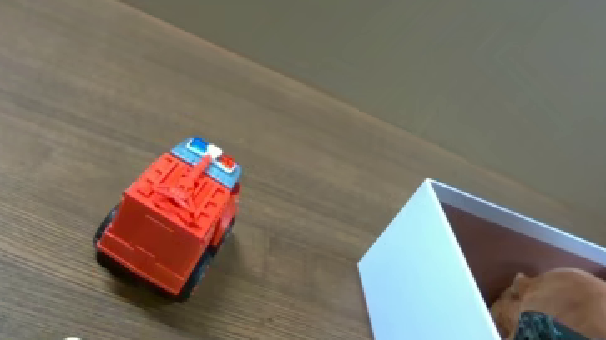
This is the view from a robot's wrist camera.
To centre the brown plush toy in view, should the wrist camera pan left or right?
right

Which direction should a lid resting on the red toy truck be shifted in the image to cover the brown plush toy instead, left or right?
right

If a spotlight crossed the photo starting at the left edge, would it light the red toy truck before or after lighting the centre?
before

